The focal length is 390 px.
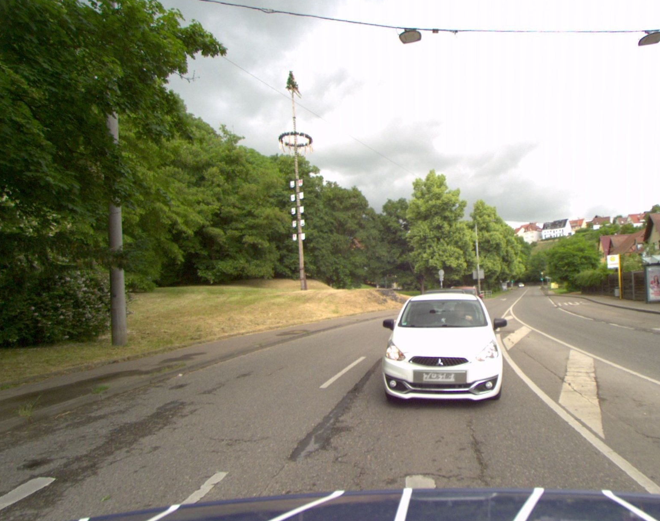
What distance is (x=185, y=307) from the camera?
20861 millimetres

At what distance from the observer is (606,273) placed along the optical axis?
3111cm

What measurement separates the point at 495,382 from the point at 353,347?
7.21 metres

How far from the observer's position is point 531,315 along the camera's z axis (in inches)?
763

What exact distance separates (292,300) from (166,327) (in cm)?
1145

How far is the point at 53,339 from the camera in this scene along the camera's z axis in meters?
11.3

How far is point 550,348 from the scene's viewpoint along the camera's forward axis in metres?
9.21

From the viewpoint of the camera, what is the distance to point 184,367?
30.4 feet

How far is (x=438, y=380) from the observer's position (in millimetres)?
4430

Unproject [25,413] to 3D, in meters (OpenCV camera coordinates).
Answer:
(-4.23, 2.22, 6.38)

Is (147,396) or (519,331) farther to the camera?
(519,331)

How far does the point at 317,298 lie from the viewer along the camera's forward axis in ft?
88.5

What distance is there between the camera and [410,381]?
4599 millimetres

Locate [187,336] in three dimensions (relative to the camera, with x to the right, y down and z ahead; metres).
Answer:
(-4.48, 2.52, 13.70)

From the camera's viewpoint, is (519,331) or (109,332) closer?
(109,332)

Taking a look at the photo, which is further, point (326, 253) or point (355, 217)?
point (355, 217)

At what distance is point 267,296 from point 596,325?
2096 centimetres

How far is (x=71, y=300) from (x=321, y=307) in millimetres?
14147

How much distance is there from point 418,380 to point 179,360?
25.1 ft

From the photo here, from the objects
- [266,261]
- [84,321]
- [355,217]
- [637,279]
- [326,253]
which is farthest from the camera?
[355,217]

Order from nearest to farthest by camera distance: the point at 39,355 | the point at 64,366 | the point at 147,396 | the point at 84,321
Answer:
the point at 147,396, the point at 64,366, the point at 39,355, the point at 84,321

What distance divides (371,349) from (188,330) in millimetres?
7005

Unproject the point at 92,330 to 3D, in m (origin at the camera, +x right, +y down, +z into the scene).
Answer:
(-6.21, 1.95, 11.88)
